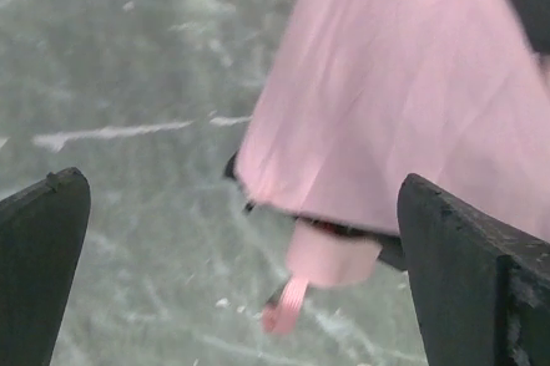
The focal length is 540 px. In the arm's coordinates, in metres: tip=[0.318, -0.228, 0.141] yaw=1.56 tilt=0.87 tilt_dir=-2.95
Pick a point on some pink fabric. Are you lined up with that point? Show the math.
Pink fabric: at (410, 90)
Going straight down, the gripper lands at: (288, 159)
Offset right in the image: about 0.045 m
Offset up in the image: about 0.026 m
Image right, in the arm's axes = (cos(yaw), sin(yaw)) = (cos(1.56), sin(1.56)) = (0.011, 1.000)
Image up, in the arm's axes = (-sin(yaw), cos(yaw)) = (-1.000, 0.011)
Move = offset right * image right + offset up * image up = 0.045 * (0.011, 1.000) + 0.026 * (-1.000, 0.011) = (-0.026, 0.045) m
Target = tip + move = (0.318, -0.228) + (-0.026, 0.045) = (0.292, -0.183) m
Length of the move = sqrt((-0.026)^2 + 0.045^2) = 0.052 m
Lined up (within 0.02 m)? 0.052 >= 0.02, so no
